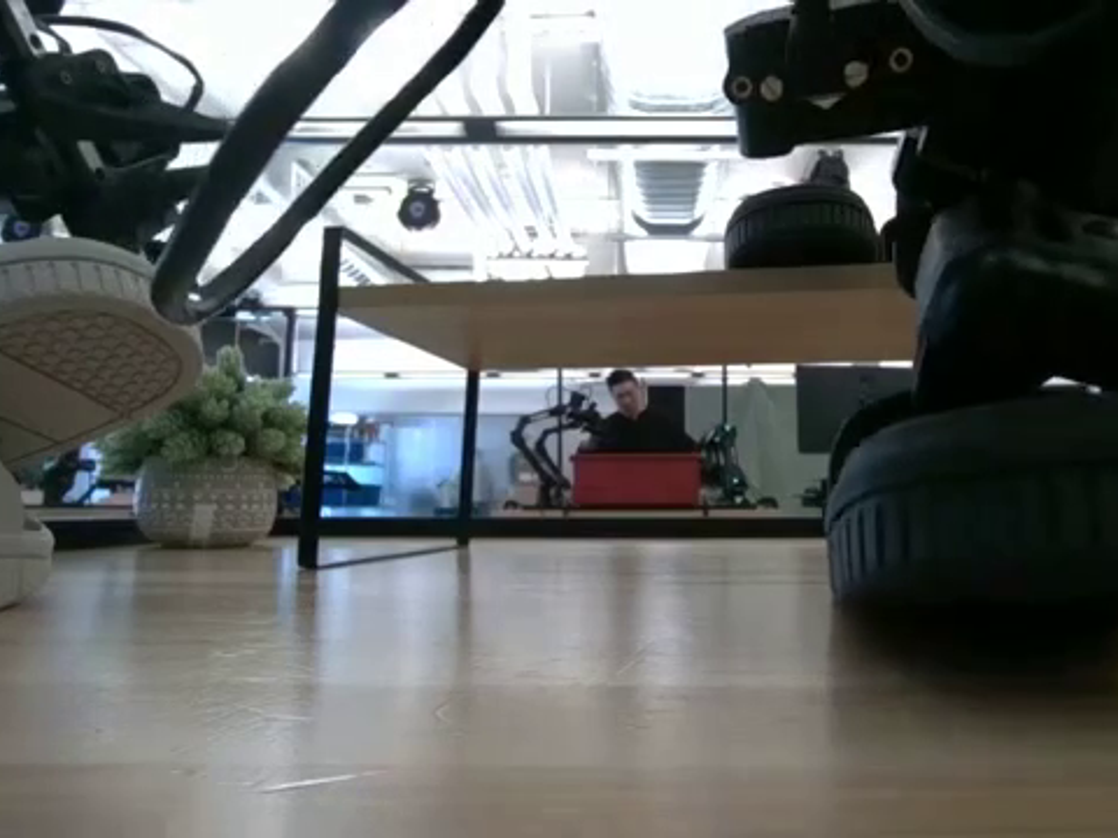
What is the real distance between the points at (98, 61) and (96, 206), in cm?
7.0
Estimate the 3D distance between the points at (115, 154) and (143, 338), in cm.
10.5
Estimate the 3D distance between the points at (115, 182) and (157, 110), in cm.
5.6
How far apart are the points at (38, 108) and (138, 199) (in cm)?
5.0
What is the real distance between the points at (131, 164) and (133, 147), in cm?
0.9
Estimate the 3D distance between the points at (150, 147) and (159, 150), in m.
0.005
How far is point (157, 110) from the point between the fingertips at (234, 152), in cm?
3.7
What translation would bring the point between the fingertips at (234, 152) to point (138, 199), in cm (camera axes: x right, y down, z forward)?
-4.4, 2.4, -0.4
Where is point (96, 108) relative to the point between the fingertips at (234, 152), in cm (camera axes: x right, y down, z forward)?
-4.9, -1.2, -2.5
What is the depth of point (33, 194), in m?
0.367
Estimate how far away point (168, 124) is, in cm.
35.4
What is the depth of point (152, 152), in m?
0.437
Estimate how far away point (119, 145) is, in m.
0.421
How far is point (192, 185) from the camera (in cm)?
37.0
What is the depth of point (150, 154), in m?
0.436
